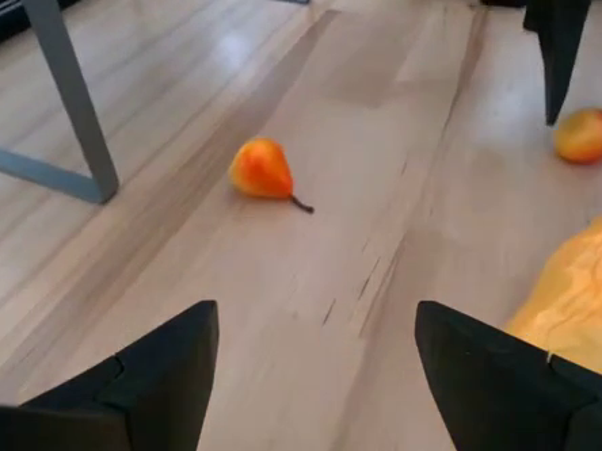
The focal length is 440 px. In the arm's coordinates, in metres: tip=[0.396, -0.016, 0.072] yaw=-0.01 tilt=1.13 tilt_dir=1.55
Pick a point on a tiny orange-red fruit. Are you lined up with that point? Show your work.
Tiny orange-red fruit: pixel (589, 130)
Going straight down, the gripper lands at: (304, 442)
Gap right in the picture ≈ 0.167 m
Gap up in the picture ≈ 0.160 m
Picture right, in the arm's axes = (cos(yaw), sin(yaw)) = (cos(-0.01), sin(-0.01)) = (1.000, -0.010)
Picture up, in the arm's axes = (-sin(yaw), cos(yaw)) = (0.010, 1.000)
Move = gap right × picture right + gap up × picture up = 0.167 × (1.000, -0.010) + 0.160 × (0.010, 1.000) = (0.169, 0.158) m
Target = tip + move = (0.396, -0.016) + (0.169, 0.158) = (0.565, 0.142) m
Length of the move = √(0.169² + 0.158²) = 0.231 m
Lined up (within 0.02 m)? 0.231 ≥ 0.02, so no
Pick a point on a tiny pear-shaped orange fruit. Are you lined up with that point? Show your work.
Tiny pear-shaped orange fruit: pixel (259, 174)
Going straight down, the gripper lands at: (304, 442)
Gap right in the picture ≈ -0.020 m
Gap up in the picture ≈ 0.129 m
Picture right, in the arm's axes = (cos(yaw), sin(yaw)) = (cos(-0.01), sin(-0.01)) = (1.000, -0.010)
Picture up, in the arm's axes = (-sin(yaw), cos(yaw)) = (0.010, 1.000)
Move = gap right × picture right + gap up × picture up = -0.020 × (1.000, -0.010) + 0.129 × (0.010, 1.000) = (-0.019, 0.129) m
Target = tip + move = (0.396, -0.016) + (-0.019, 0.129) = (0.377, 0.113) m
Length of the move = √((-0.019)² + 0.129²) = 0.130 m
Lined up (within 0.02 m)? 0.130 ≥ 0.02, so no
